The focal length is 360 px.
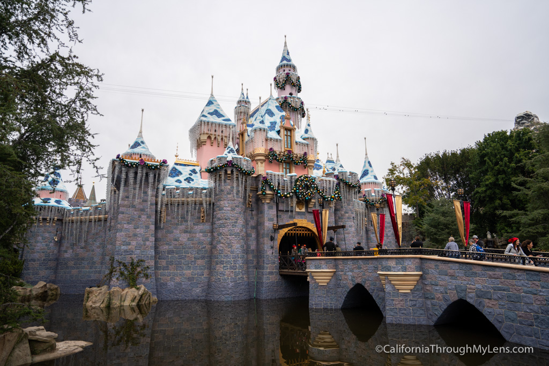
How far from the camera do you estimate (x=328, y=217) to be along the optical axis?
77.2 ft

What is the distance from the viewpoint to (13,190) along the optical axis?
8.01 metres

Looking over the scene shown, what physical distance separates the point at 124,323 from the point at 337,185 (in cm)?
1587

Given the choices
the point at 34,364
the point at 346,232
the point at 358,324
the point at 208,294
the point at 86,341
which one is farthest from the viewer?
the point at 346,232

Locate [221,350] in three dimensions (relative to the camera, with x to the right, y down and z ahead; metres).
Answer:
(-1.53, 4.81, 10.31)

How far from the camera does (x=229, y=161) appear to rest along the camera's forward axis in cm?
2127

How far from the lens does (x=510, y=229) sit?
26.8 metres

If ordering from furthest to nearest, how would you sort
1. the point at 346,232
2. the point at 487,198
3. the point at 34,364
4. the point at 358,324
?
the point at 487,198
the point at 346,232
the point at 358,324
the point at 34,364

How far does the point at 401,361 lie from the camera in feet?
29.7

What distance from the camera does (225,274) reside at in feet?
67.1

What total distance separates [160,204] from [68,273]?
27.0ft

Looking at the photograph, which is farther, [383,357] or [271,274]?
[271,274]

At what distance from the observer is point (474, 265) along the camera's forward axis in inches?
451

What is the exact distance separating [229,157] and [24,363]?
46.6 feet

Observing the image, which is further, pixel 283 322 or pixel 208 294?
pixel 208 294

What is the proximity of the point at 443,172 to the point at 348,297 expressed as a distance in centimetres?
3064

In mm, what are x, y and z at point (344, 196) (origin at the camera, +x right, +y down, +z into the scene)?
(5016, 999, 25812)

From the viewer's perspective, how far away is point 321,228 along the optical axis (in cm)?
2155

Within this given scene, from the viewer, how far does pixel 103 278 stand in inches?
805

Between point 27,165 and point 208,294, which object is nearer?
point 27,165

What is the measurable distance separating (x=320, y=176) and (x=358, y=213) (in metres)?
4.05

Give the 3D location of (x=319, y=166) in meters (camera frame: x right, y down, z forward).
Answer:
(3.77, -1.36, 30.34)

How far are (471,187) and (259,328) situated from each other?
3348 centimetres
